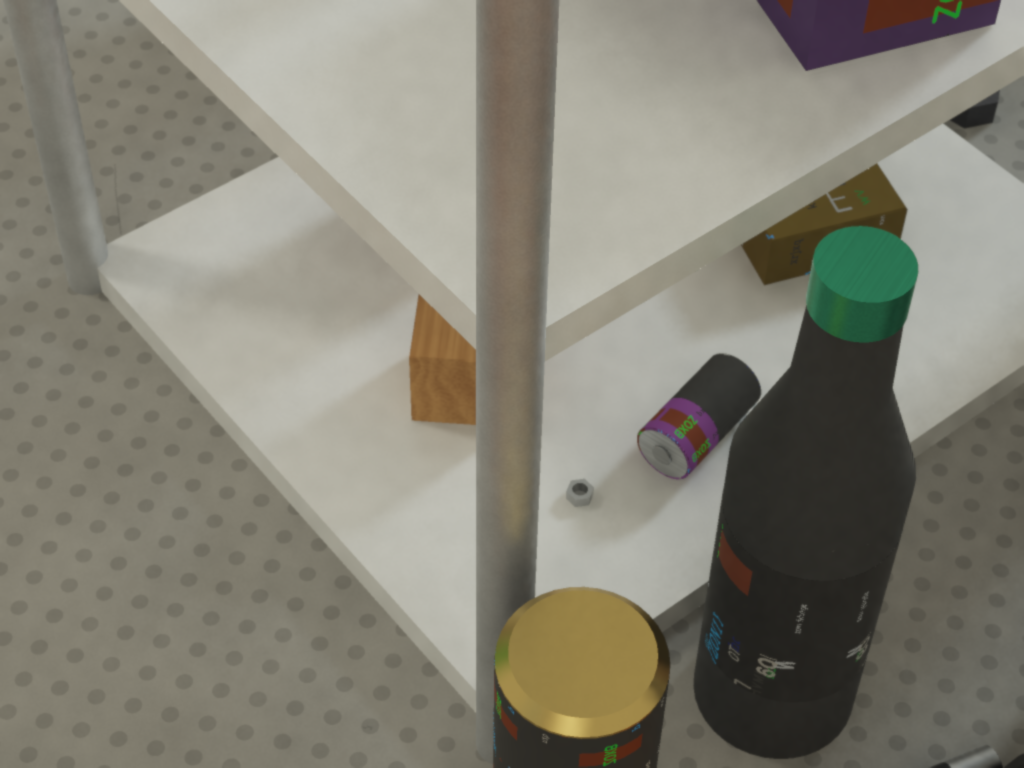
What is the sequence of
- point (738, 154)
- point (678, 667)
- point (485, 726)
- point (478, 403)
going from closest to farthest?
point (478, 403)
point (738, 154)
point (485, 726)
point (678, 667)

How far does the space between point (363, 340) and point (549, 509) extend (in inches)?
4.56

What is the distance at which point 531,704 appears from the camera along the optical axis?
1.926 ft

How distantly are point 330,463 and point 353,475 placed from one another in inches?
0.44

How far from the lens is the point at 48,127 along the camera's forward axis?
2.601 ft

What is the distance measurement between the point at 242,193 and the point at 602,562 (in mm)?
251

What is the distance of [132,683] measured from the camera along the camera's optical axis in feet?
2.439

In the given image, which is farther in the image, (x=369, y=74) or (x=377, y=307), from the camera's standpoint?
(x=377, y=307)

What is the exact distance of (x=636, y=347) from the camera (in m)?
0.834

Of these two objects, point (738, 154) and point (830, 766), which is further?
point (830, 766)

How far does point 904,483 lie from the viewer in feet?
2.052

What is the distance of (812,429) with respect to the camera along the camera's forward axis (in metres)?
0.604

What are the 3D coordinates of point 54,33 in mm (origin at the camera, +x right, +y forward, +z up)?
(-175, 762, 134)

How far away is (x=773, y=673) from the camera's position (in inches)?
26.93

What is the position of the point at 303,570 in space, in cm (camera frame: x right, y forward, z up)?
(-8.1, 77.7, -7.3)

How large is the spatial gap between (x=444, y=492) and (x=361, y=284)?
117mm

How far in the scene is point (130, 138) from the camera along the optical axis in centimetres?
93.2
